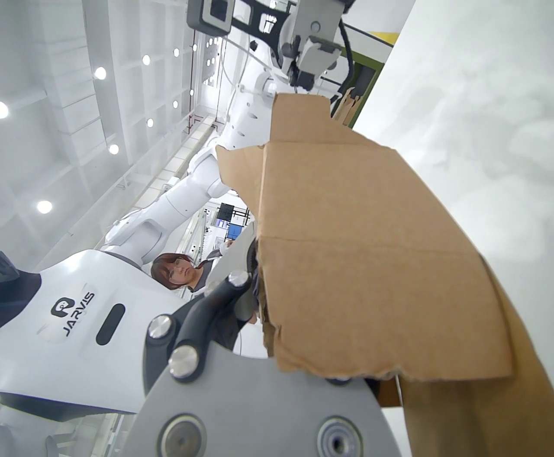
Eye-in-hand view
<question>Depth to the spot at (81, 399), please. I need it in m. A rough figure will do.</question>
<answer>0.28 m.</answer>
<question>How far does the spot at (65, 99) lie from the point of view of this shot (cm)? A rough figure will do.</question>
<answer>339 cm.</answer>
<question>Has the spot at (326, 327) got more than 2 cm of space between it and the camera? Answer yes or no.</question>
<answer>Yes.</answer>
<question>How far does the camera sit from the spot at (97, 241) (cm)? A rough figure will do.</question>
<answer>455 cm.</answer>
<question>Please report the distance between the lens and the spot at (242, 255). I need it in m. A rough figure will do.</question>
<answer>0.10 m.</answer>
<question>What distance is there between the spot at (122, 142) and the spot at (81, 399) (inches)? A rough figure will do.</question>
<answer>237 in.</answer>
